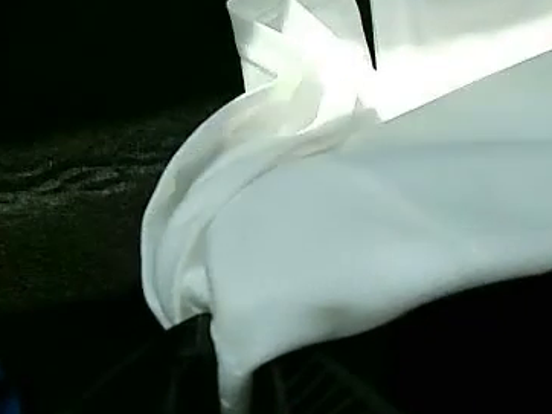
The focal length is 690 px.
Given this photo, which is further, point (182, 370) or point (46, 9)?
point (46, 9)

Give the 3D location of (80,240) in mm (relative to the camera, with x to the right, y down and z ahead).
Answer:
(-84, 15, 300)

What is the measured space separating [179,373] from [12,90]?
22.5 cm

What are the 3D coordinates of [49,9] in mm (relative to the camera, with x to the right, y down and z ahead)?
(-96, -83, 302)

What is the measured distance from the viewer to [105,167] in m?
0.301

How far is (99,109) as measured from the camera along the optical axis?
30.2 centimetres

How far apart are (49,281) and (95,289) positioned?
0.79 inches

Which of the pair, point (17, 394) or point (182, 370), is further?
point (17, 394)

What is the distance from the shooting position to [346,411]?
4.23 inches

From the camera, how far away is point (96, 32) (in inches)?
11.88

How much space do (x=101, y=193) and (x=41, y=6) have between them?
0.271 ft

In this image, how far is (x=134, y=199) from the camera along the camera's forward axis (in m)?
0.300

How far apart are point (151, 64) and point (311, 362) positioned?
207 millimetres

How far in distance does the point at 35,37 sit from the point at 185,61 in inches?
2.54

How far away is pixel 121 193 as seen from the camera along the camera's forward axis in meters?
0.300

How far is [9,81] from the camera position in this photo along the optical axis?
30.4cm

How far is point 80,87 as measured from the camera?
303mm

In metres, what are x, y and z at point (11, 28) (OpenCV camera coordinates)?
(-0.113, -0.076, 0.303)

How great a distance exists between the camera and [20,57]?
0.994 feet
